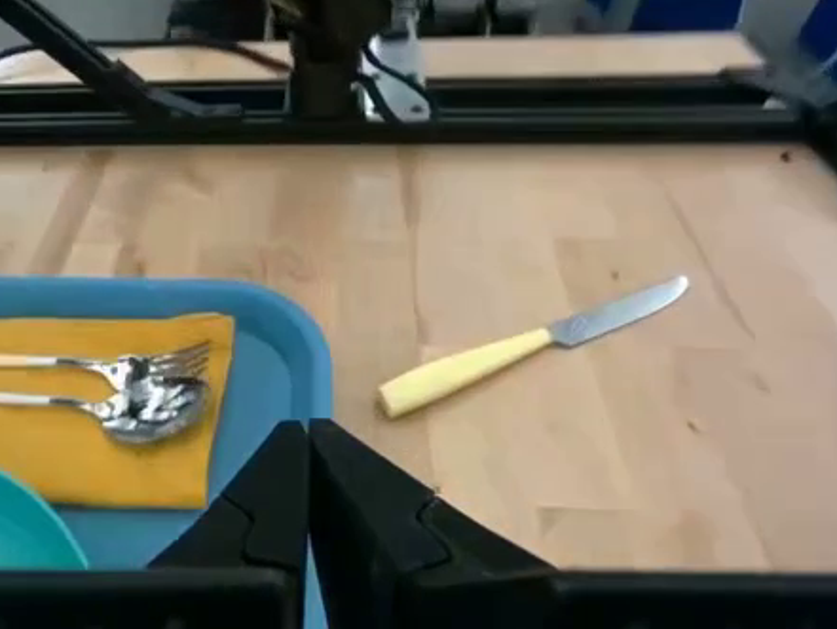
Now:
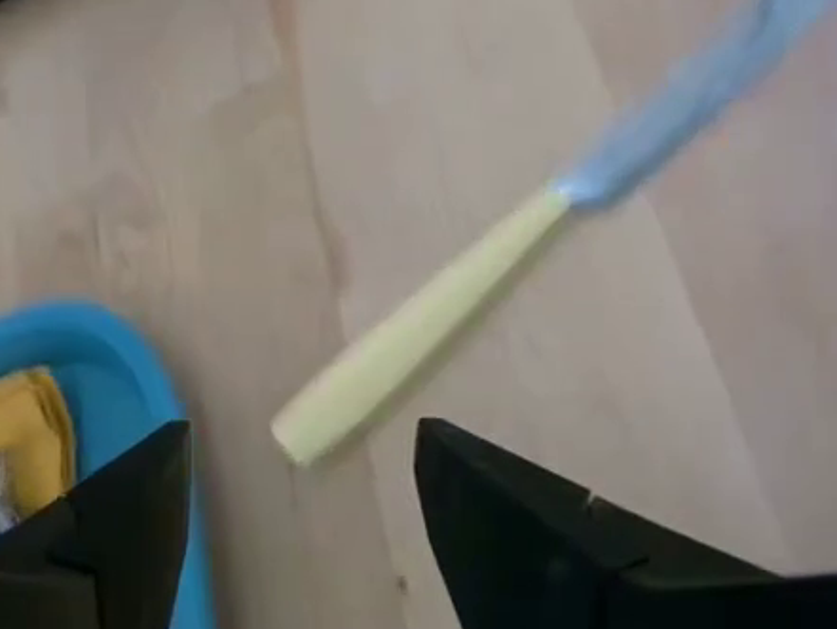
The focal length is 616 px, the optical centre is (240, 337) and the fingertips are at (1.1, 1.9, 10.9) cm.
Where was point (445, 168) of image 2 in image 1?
[489, 308]
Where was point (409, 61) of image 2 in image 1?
[476, 260]
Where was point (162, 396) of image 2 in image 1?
[326, 349]
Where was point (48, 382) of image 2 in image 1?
[227, 327]
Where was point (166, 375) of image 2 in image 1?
[325, 347]
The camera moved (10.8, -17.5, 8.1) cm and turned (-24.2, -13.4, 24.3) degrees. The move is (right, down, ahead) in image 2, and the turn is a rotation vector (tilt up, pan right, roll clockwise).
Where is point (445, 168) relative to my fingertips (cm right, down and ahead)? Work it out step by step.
In image 1: (489, 308)
Lens distortion: small
Corrected for the turn = (489, 308) rotated by (24.2, 13.4, -24.3) degrees = (626, -175)
Disparity in y = -175 - 168 = -343 px
Pixels from centre = -175 - 337 = -512 px
Depth = (focal length * move down - pixels from centre * move ahead) / disparity = (616 * (-17.5) - (-512) * 8.1) / (-343) = (-10780 - (-4147.2)) / (-343) = -6632.8 / (-343) = 19.3 cm
Right of the camera = (x - centre x) * depth / focal length = (445 - 240) * 19.3 / 616 = 6.4 cm
Down from the camera = (y - centre y) * depth / focal length = (168 - 337) * 19.3 / 616 = -5.3 cm
Offset = (right, down, depth) - fingertips = (6.4, -5.3, 19.3) - (1.1, 1.9, 10.9) = (5.3, -7.2, 8.4) cm
Is that point where the fingertips would close? no
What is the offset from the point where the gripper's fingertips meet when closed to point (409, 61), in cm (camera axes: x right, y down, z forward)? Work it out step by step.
In image 1: (476, 260)
Lens distortion: small
Corrected for the turn = (476, 260) rotated by (24.2, 13.4, -24.3) degrees = (592, -237)
Disparity in y = -237 - 61 = -298 px
Pixels from centre = -237 - 337 = -574 px
Depth = (focal length * move down - pixels from centre * move ahead) / disparity = (616 * (-17.5) - (-574) * 8.1) / (-298) = (-10780 - (-4649.4)) / (-298) = -6130.6 / (-298) = 20.6 cm
Right of the camera = (x - centre x) * depth / focal length = (409 - 240) * 20.6 / 616 = 5.7 cm
Down from the camera = (y - centre y) * depth / focal length = (61 - 337) * 20.6 / 616 = -9.2 cm
Offset = (right, down, depth) - fingertips = (5.7, -9.2, 20.6) - (1.1, 1.9, 10.9) = (4.6, -11.1, 9.7) cm
Is that point where the fingertips would close? no
